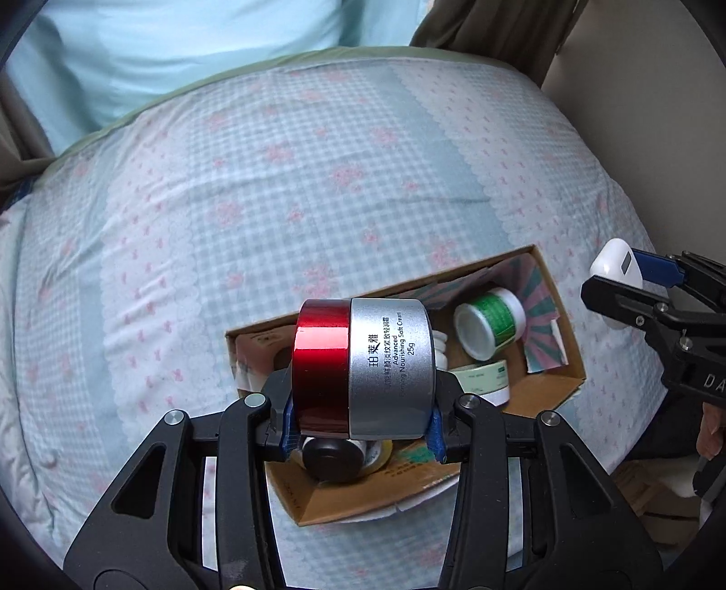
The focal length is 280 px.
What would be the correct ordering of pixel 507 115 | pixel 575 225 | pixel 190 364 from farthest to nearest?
pixel 507 115, pixel 575 225, pixel 190 364

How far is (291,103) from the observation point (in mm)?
408

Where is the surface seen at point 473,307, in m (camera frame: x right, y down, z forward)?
(0.113, 0.031, 0.269)

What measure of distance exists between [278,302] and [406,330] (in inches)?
9.87

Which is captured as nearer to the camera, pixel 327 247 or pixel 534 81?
pixel 327 247

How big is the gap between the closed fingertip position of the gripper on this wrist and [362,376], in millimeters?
57

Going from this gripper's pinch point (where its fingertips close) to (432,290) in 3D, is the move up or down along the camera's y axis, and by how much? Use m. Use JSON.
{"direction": "up", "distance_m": 0.023}

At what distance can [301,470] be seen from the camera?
21.3 cm

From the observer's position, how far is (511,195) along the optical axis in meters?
0.398

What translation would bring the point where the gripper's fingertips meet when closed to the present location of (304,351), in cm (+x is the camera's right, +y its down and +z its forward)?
(-1.6, -1.4, -5.4)

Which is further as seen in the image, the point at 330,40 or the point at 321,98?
the point at 330,40

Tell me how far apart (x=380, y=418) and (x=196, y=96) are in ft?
2.036

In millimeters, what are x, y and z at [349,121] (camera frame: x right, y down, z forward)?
(-22, -256, 407)

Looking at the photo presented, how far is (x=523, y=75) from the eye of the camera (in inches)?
22.98

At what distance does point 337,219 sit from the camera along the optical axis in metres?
0.346

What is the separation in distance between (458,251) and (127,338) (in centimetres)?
46.0

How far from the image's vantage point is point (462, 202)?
1.245 ft

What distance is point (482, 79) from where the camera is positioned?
1.679ft

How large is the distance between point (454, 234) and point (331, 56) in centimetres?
49.4

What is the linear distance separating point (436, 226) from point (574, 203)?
0.331 metres

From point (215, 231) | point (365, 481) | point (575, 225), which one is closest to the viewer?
point (365, 481)

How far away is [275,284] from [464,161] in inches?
13.54

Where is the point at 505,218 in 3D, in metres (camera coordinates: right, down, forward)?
(0.219, -0.091, 0.383)

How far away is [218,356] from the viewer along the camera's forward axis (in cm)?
27.7

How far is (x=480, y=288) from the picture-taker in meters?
0.326

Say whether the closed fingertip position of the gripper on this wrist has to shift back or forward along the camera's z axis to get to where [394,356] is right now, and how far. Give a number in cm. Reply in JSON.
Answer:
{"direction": "back", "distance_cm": 5.5}

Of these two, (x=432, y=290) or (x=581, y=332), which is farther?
(x=581, y=332)
